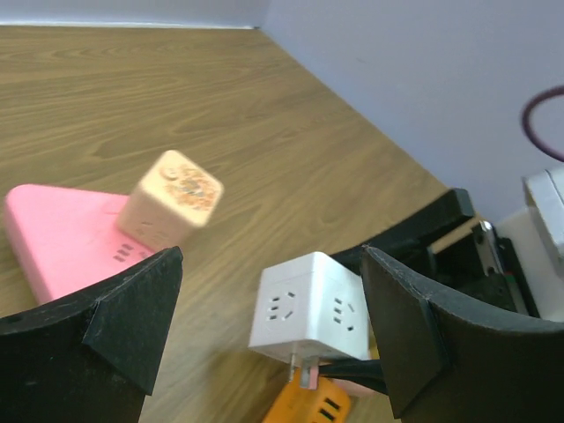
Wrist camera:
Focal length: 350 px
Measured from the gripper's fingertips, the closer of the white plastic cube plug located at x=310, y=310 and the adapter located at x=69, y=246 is the white plastic cube plug.
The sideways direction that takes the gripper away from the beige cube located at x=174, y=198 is right.
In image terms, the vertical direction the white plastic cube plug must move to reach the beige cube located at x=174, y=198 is up.
